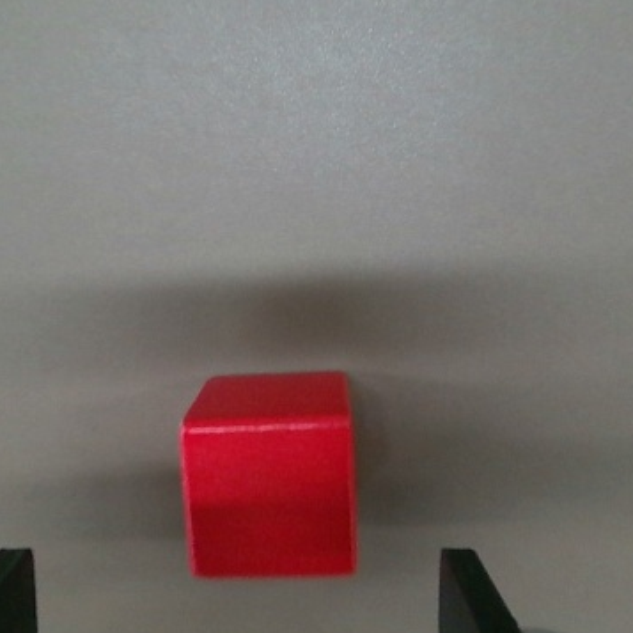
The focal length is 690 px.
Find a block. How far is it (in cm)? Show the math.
Pixel: (268, 477)
Edges: (265, 375), (271, 577)
Apparent size = √((271 − 265)² + (577 − 375)²) = 202 px
Actual size ≈ 6.2 cm
Distance from the camera = focal length × actual size ÷ apparent size = 690 × 6.2 ÷ 202 = 21.2 cm
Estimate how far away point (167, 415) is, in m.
0.24
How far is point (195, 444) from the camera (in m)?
0.20
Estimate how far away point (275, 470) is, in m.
0.20
